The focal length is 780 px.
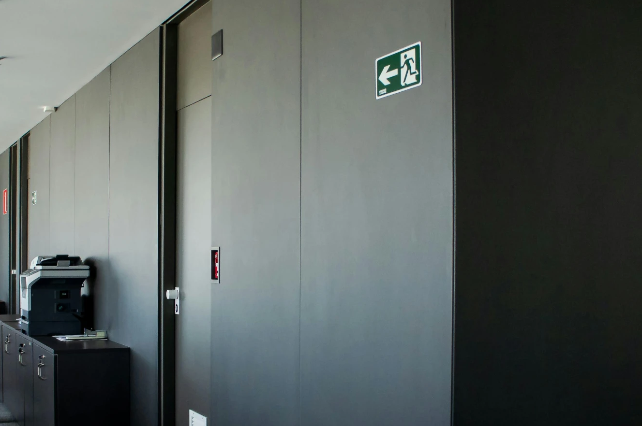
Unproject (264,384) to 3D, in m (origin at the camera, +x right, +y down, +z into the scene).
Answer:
(-0.23, 0.71, 3.16)

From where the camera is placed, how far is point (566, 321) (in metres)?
2.43

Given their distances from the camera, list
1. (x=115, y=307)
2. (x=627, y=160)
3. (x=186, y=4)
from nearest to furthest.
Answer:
(x=627, y=160) < (x=186, y=4) < (x=115, y=307)

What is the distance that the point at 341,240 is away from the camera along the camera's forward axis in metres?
2.72

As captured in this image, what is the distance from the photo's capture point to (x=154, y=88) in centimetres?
464

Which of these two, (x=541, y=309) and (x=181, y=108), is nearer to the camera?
(x=541, y=309)

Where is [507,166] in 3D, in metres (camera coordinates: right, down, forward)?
(0.54, -0.13, 2.32)

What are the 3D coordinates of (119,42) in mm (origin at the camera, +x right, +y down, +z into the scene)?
(-1294, -1090, 4985)

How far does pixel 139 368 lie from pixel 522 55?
3147 millimetres

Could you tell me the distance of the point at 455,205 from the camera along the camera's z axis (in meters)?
2.21

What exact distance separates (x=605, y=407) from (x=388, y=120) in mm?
1136

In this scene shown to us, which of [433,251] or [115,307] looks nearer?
[433,251]

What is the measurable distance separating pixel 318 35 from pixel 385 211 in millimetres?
799

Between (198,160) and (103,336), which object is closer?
(198,160)

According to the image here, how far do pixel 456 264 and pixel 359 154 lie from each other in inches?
23.6

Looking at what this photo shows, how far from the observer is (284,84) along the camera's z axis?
3.11 metres

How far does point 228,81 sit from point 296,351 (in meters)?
1.32

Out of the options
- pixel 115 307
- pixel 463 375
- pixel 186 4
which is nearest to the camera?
pixel 463 375

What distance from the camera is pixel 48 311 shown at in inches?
215

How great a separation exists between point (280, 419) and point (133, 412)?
1.99 m

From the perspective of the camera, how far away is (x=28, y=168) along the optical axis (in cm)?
829

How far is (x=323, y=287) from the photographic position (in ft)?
9.21

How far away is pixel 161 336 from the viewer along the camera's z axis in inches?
173
